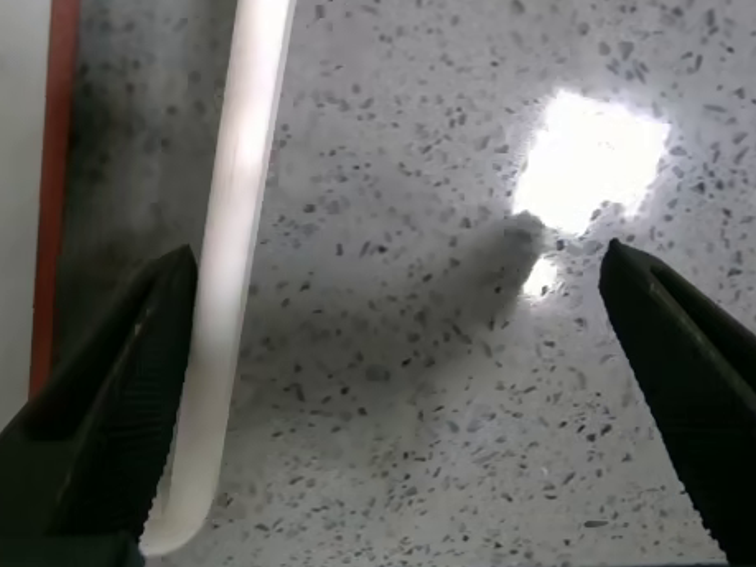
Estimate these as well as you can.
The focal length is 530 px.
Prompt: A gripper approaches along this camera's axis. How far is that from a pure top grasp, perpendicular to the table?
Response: 15 deg.

